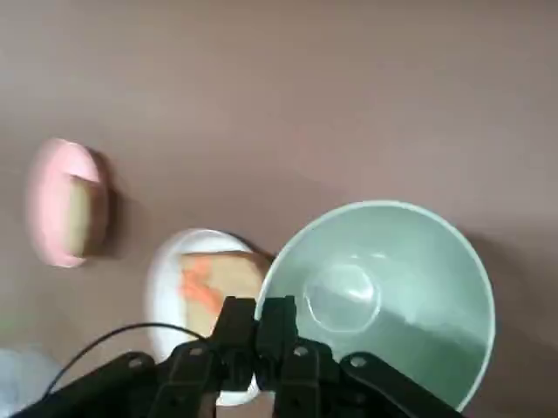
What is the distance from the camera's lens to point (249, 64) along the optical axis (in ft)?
1.18

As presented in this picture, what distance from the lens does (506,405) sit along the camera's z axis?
0.23 metres

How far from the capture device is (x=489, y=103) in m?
0.24

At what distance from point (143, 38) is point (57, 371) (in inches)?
22.02

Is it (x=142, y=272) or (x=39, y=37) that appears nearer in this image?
(x=142, y=272)

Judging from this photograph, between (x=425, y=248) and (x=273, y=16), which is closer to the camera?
(x=425, y=248)

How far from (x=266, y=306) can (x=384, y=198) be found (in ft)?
0.57

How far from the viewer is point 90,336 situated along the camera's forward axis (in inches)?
20.41

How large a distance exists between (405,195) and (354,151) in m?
0.06

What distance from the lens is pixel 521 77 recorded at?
228mm

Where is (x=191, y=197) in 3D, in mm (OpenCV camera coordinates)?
(-108, -18, 402)

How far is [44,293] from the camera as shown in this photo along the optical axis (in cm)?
60.6

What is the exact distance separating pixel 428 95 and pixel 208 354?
0.816 ft

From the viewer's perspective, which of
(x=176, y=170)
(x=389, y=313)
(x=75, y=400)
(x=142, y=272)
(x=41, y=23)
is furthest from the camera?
(x=41, y=23)

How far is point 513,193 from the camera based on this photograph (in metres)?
0.23

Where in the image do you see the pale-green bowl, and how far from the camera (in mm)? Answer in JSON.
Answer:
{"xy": [376, 261], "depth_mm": 179}

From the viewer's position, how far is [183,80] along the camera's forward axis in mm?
415

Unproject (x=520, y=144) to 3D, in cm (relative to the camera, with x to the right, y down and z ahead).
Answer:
(16.3, -4.6, 22.8)
